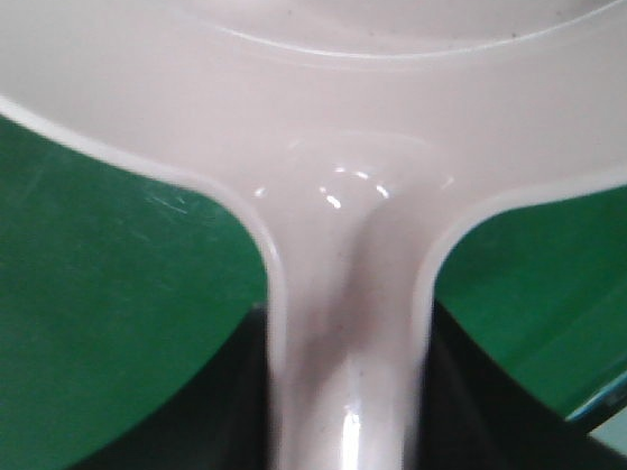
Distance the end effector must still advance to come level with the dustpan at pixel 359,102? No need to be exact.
4 cm
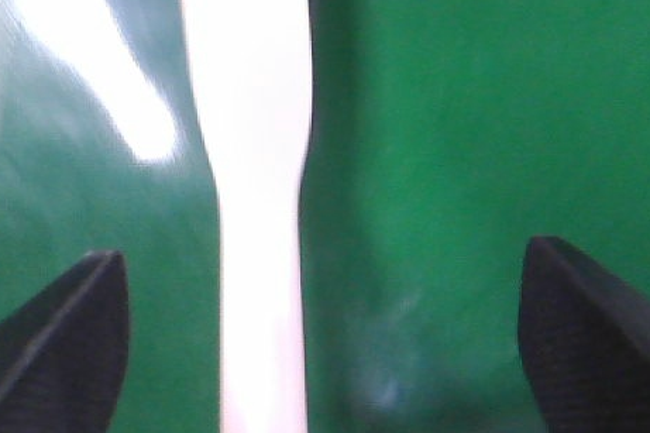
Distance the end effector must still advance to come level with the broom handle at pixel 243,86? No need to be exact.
9 cm
